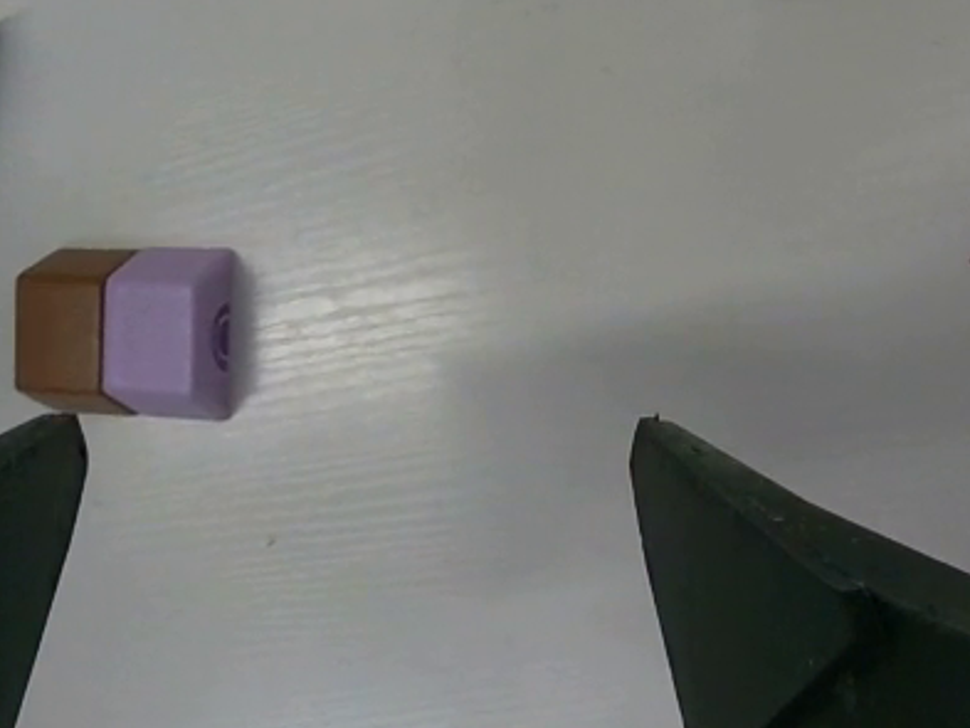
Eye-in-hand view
Is the lavender block seen at 166,299 too wide for fingers limited to a 90 mm opening? Write 1 for yes and 0 for no.

0

Toward the lavender block seen at 166,299, how far does the brown block seen at 62,287 need to go in each camera direction: left/right, up/down, forward/back? In mm, please.

32 right / 4 down / 8 back

